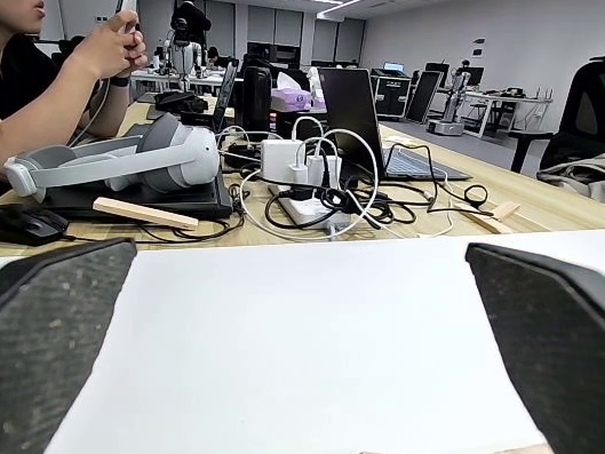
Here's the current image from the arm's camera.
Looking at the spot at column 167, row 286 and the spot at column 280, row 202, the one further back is the spot at column 280, row 202.
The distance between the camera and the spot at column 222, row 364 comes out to 27.0 cm.
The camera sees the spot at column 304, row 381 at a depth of 26.3 cm.
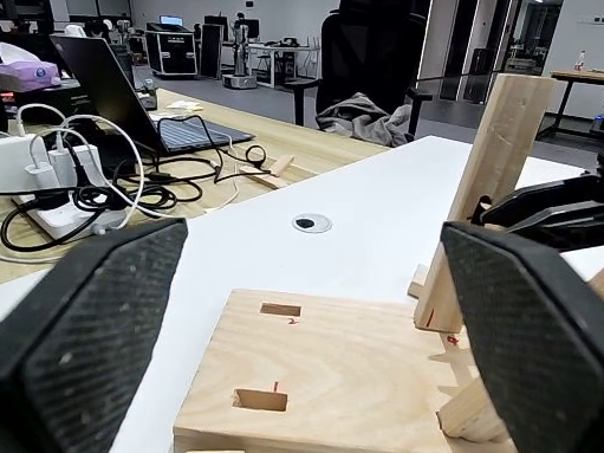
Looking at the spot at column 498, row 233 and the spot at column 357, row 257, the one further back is the spot at column 357, row 257.
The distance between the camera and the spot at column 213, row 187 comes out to 64.0 cm.
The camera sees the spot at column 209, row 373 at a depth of 25.9 cm.
